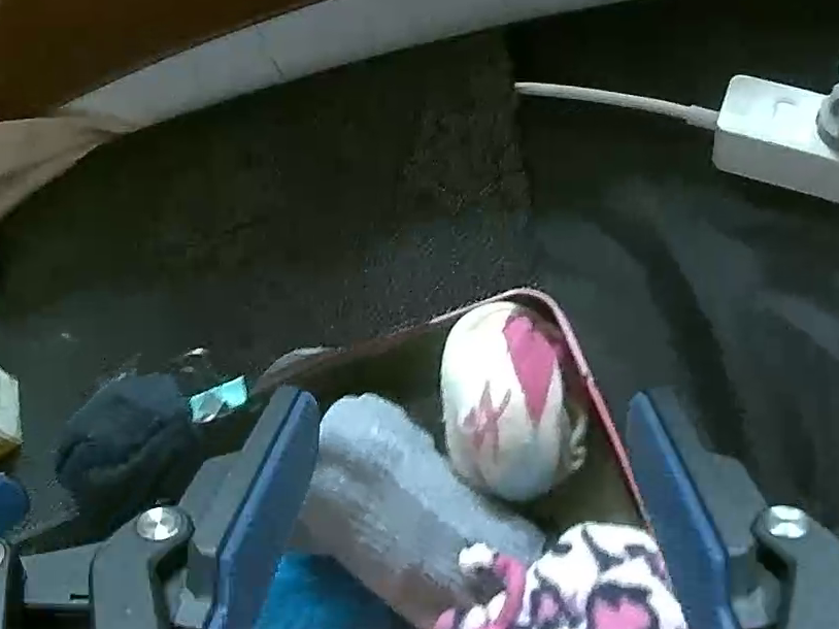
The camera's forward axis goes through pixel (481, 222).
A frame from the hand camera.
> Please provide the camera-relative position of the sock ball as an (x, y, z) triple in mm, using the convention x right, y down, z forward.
(13, 51, 184)
